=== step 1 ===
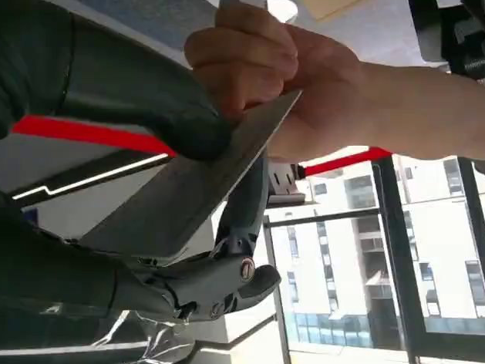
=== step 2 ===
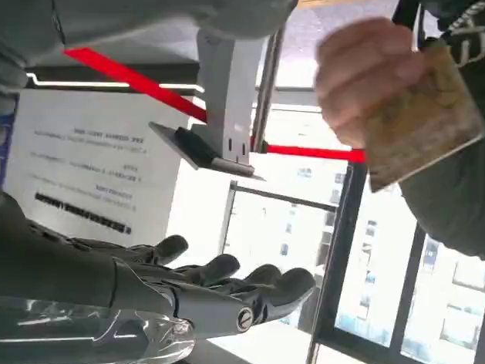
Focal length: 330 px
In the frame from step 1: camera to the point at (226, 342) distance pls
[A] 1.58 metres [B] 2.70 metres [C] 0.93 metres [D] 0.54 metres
B
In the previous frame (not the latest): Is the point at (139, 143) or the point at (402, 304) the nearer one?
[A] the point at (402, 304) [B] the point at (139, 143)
B
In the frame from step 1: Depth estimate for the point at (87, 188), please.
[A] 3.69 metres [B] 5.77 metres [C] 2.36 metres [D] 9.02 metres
A
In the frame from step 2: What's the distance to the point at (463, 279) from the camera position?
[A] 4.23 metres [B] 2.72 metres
B
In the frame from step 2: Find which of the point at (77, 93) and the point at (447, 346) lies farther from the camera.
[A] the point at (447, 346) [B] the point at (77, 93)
B
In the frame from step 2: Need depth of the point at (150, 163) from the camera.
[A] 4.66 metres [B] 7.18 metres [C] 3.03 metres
C
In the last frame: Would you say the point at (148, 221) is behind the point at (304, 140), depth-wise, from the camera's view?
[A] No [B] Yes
A
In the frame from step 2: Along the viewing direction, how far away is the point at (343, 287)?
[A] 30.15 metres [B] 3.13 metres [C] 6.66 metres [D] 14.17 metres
B
